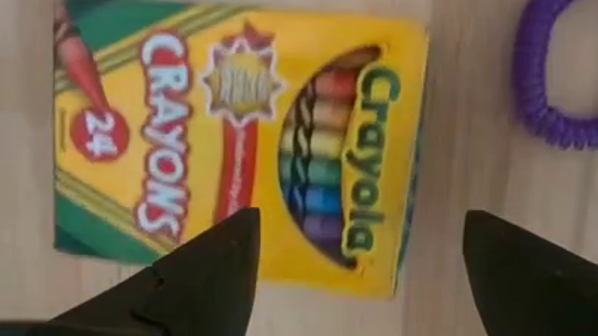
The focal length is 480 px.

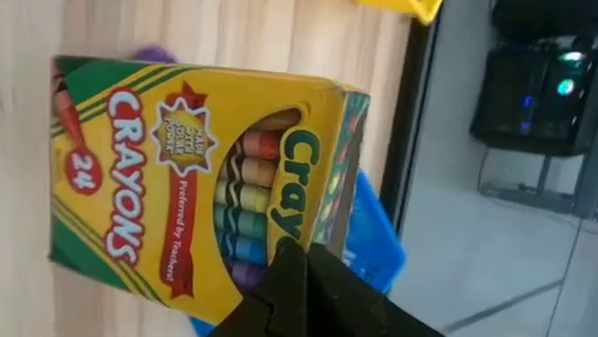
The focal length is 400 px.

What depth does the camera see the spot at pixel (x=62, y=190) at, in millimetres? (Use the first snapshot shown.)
134 mm
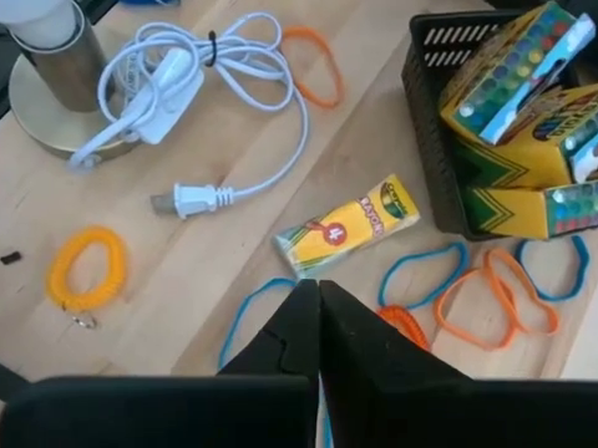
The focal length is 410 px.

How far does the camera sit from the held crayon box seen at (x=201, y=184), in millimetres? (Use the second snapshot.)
108 mm
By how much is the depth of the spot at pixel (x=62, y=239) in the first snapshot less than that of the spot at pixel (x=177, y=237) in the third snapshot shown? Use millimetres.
132 mm
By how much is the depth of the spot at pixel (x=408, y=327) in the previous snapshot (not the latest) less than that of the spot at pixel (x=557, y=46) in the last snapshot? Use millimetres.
139 mm
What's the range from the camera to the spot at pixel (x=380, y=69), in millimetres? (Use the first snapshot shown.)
115 mm
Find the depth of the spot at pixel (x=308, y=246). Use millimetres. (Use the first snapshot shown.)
128 mm
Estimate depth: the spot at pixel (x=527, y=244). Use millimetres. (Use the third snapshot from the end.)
83 mm
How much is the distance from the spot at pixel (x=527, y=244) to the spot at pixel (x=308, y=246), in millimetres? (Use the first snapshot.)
59 mm
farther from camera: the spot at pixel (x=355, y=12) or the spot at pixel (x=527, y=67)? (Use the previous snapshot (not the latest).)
the spot at pixel (x=527, y=67)
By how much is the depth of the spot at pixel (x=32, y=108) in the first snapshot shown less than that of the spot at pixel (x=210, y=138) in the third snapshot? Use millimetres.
128 mm
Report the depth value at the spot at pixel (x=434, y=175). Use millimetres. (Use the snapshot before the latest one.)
2094 mm
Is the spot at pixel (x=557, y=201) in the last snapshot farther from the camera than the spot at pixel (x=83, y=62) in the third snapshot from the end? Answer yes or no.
yes
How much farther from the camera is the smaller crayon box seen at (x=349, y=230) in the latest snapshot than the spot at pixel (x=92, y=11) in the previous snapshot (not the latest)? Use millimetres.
72 mm
